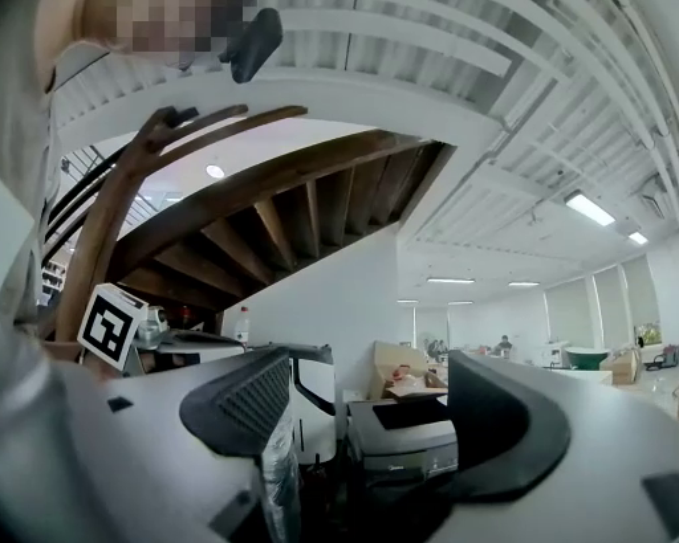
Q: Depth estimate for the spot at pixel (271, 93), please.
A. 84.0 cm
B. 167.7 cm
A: A
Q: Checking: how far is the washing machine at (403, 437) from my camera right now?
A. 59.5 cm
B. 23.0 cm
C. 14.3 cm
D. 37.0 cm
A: A
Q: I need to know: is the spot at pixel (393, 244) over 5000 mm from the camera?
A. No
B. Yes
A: A
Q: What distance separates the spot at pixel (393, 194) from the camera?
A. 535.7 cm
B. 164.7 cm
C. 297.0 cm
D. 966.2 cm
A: B
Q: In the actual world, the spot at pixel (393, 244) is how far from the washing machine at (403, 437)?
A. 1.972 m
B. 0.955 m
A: A
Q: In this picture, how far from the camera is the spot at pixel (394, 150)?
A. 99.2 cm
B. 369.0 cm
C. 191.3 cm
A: A
